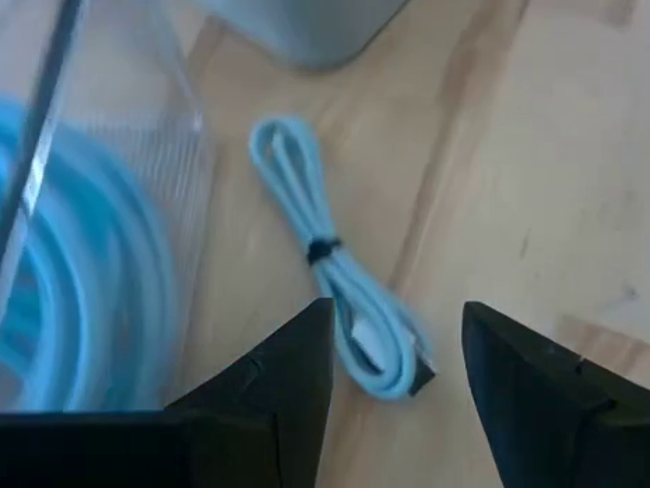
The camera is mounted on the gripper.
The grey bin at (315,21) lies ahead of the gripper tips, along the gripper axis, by 9.4 centimetres.
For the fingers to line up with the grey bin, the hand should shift 2.7 centimetres left.
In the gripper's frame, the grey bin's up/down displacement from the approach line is 7.5 centimetres up.
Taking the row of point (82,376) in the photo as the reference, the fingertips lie above it.
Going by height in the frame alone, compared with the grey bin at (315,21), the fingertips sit lower.
